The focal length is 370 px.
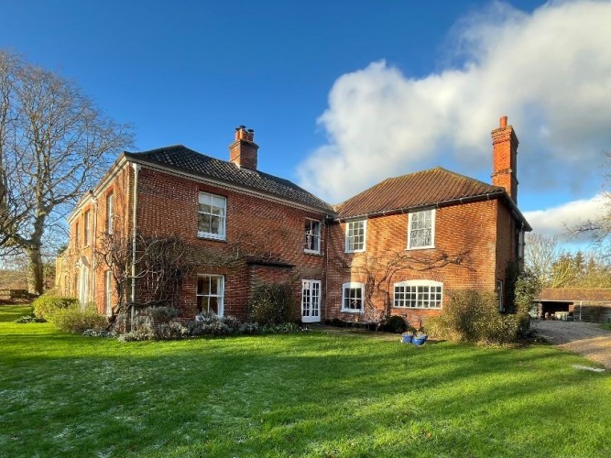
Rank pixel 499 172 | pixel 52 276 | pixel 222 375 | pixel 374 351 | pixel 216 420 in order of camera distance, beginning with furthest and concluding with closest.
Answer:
pixel 52 276
pixel 499 172
pixel 374 351
pixel 222 375
pixel 216 420

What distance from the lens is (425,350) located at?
35.3 feet

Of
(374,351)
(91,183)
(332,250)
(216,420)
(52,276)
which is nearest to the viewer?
(216,420)

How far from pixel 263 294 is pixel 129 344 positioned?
5413mm

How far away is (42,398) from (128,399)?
138 centimetres

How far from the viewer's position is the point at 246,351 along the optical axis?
31.9 feet

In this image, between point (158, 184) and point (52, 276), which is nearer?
point (158, 184)

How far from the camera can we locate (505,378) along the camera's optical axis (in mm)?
7725

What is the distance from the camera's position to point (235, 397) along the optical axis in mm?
5908

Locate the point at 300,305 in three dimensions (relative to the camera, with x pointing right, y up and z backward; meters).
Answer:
(-0.27, -3.66, -17.61)

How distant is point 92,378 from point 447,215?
1339 centimetres

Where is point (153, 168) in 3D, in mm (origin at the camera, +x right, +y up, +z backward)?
(-5360, 2144, -12921)

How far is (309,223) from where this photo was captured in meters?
19.1

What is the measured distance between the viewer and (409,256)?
53.1ft

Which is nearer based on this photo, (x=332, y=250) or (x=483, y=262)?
(x=483, y=262)

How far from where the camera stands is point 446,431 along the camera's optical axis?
4747mm

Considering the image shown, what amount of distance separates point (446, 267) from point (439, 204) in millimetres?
2622

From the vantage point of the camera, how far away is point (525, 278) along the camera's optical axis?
15003 millimetres

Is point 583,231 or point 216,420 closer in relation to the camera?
point 216,420

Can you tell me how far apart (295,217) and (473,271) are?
26.9 feet

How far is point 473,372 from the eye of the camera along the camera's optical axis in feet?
26.9

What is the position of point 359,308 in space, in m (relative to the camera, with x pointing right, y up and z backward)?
(2.60, -3.82, -17.76)

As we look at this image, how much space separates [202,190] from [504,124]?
13272 millimetres
